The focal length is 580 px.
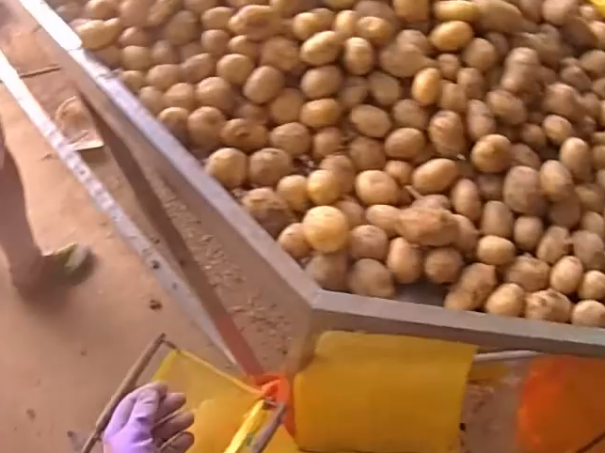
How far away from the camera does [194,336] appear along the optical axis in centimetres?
147.7

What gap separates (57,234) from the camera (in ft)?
5.266

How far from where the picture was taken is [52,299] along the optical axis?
59.15 inches

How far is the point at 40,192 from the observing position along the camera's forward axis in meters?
1.752

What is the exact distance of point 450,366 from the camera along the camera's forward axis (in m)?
0.787

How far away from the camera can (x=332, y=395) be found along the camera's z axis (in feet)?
2.844

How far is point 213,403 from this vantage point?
76.9 cm

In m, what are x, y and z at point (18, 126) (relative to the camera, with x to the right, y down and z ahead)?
(-1.034, -0.376, 1.925)

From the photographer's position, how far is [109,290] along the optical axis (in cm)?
156.7

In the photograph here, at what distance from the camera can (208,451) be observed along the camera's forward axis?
2.414ft
